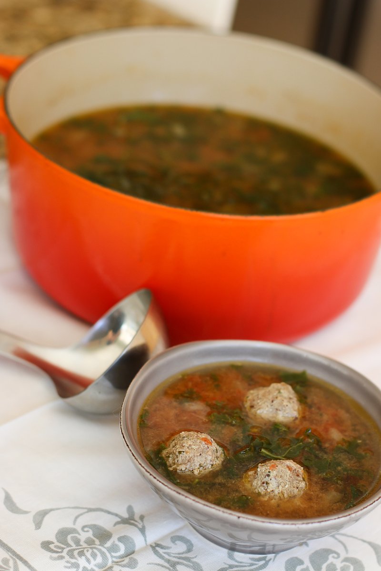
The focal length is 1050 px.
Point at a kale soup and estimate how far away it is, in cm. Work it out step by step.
Position in the image: (204, 159)
Endpoints: (38, 136), (372, 188)
Size in the image = √((372 − 38)² + (188 − 136)²) = 338 px
Actual size ≈ 24.8 cm
Depth = focal length × actual size / size in the image = 1050 × 24.8 / 338 = 77.0 cm
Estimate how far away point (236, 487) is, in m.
0.507
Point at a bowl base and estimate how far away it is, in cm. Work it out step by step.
Position in the image: (245, 545)
Endpoints: (191, 526), (300, 544)
Size in the image = √((300 − 191)² + (544 − 526)²) = 110 px
Actual size ≈ 5.6 cm
Depth = focal length × actual size / size in the image = 1050 × 5.6 / 110 = 53.5 cm
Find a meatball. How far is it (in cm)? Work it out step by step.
Position in the image: (193, 453)
Endpoints: (162, 452), (224, 455)
Size in the image = √((224 − 162)² + (455 − 452)²) = 62 px
Actual size ≈ 3.1 cm
Depth = focal length × actual size / size in the image = 1050 × 3.1 / 62 = 52.5 cm
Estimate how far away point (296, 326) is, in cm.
66.0
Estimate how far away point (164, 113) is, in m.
0.836
